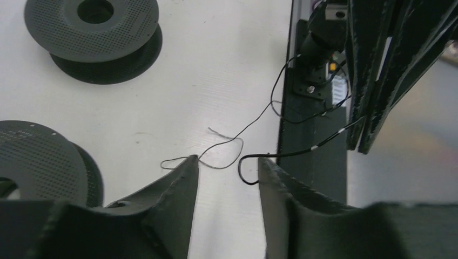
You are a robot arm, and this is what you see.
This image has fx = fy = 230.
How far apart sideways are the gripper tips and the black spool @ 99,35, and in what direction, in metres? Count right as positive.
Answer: -0.201
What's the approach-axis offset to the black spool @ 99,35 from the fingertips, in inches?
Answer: 10.6
